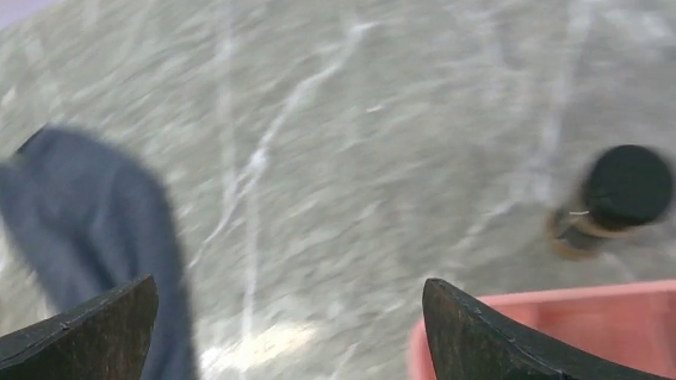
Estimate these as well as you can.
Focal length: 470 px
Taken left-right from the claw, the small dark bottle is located 16 cm right.
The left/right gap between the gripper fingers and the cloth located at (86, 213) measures 19 cm left.
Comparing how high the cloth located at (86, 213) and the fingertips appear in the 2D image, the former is higher.
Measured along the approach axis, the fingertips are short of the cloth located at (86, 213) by 19 cm.
